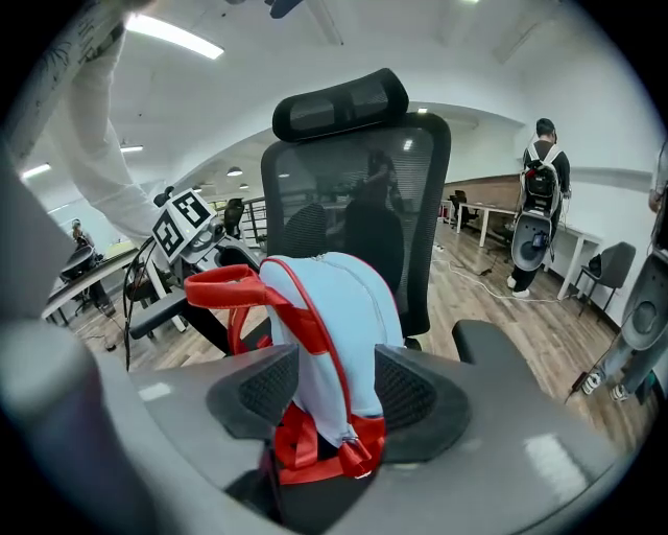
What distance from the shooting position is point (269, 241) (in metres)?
0.46

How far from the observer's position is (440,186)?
270 millimetres

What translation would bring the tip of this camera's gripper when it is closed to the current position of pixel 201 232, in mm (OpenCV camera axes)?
(-207, -110, 104)

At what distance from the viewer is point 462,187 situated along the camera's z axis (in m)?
3.57

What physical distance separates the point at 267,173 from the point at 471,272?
2.15 m

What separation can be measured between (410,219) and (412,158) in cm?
13.8

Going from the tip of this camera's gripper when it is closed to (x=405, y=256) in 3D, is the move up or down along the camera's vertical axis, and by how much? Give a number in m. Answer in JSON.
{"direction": "up", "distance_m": 0.076}

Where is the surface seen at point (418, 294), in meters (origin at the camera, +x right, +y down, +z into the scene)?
(0.190, 0.060, 0.327)

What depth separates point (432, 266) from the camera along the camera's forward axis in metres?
1.75

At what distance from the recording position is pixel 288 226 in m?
0.43

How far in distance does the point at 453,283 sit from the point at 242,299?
5.888ft

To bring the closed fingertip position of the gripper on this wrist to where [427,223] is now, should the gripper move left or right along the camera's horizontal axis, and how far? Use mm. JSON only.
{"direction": "right", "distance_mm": 201}

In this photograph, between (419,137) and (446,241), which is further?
(446,241)

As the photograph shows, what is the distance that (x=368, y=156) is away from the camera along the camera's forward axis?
318 mm

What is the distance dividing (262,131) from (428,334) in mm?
3471

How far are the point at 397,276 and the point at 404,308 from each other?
0.08 metres

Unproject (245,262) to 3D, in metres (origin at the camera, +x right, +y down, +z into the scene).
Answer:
(-0.168, -0.009, 0.280)

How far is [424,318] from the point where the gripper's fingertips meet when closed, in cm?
34.5

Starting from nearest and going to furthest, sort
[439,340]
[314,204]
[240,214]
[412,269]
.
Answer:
[412,269], [314,204], [439,340], [240,214]

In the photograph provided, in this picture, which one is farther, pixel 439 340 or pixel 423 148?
pixel 439 340

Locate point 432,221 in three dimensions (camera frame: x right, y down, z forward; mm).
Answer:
(204, -95, 287)

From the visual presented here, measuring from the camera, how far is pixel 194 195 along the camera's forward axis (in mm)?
202

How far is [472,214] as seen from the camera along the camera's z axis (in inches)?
129.03

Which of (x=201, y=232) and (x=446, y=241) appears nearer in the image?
(x=201, y=232)

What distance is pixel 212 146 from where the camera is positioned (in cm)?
231.0

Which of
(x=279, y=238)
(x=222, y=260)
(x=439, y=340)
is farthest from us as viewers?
(x=439, y=340)

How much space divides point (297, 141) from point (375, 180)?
0.843 ft
